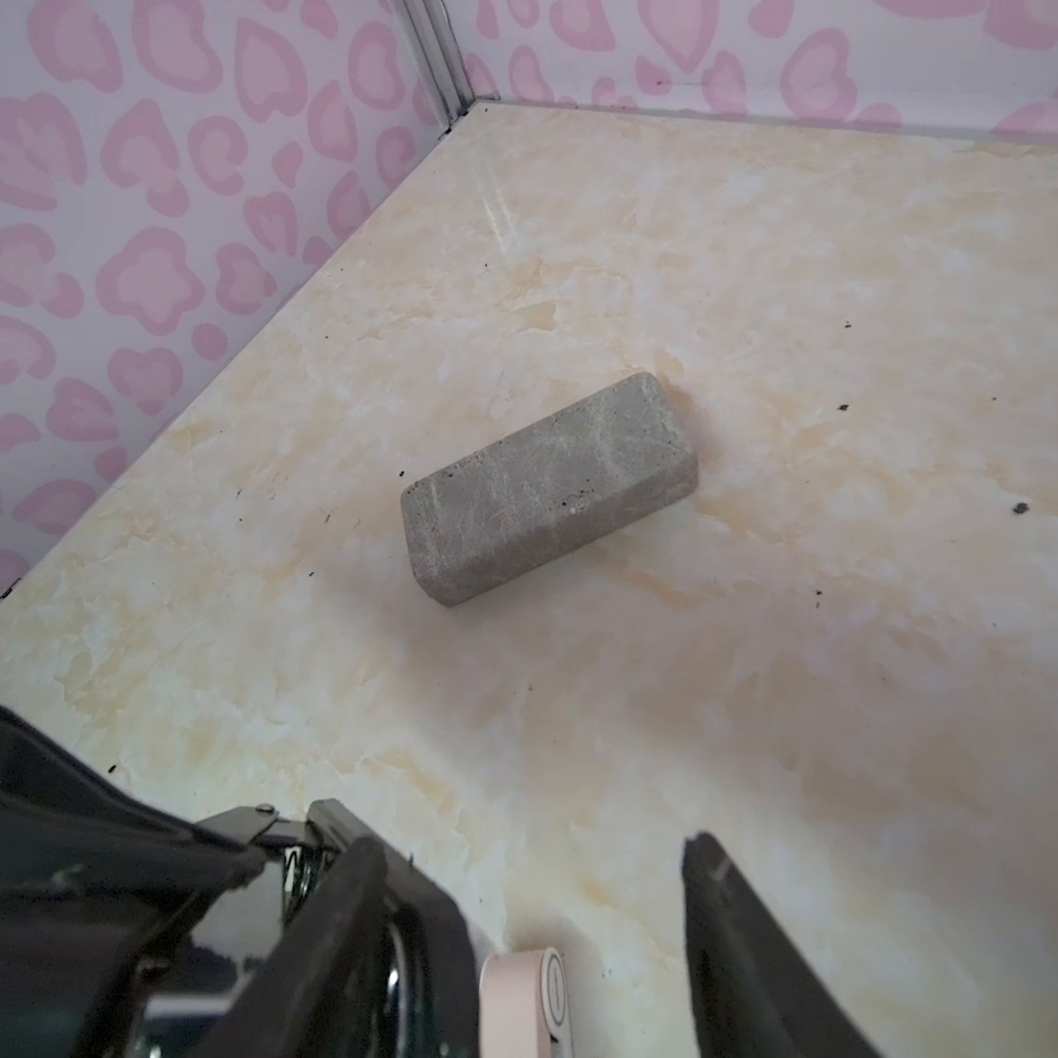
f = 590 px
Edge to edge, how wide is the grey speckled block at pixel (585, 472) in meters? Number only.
0.069
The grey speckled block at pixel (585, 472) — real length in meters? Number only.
0.156
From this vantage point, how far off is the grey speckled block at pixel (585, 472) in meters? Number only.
0.310
